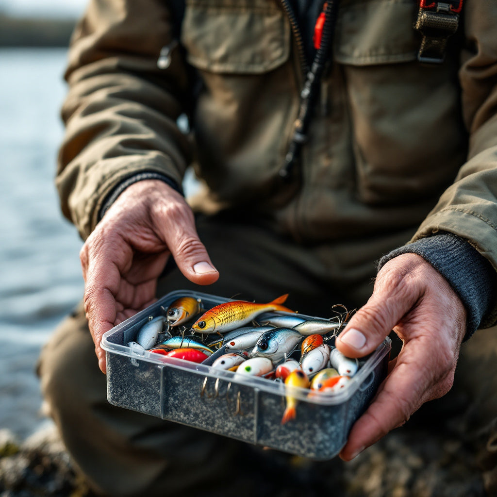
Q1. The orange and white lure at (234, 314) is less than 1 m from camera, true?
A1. Yes

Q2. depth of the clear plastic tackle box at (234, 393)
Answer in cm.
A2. Approximately 62.5 cm

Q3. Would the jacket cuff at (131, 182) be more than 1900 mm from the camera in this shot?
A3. No

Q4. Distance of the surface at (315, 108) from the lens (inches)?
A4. Approximately 34.9 in

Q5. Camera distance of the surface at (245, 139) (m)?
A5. Approximately 0.944 m

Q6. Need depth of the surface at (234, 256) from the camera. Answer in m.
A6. Approximately 0.962 m

